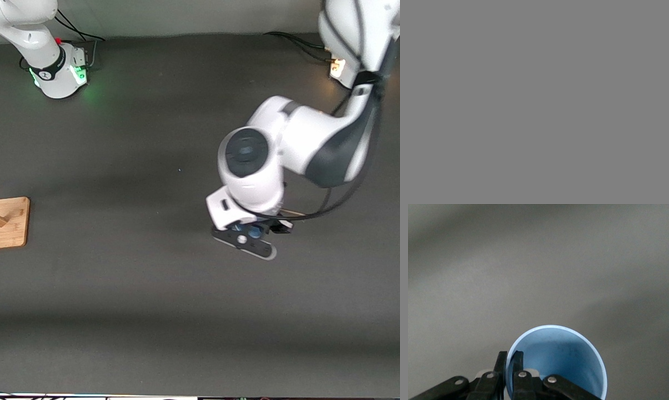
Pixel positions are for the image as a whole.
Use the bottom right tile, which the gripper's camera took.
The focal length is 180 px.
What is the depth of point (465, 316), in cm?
44.9
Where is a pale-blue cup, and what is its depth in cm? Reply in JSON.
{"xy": [563, 362], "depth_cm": 18.9}
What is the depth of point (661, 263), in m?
0.367
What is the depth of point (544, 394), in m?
0.108
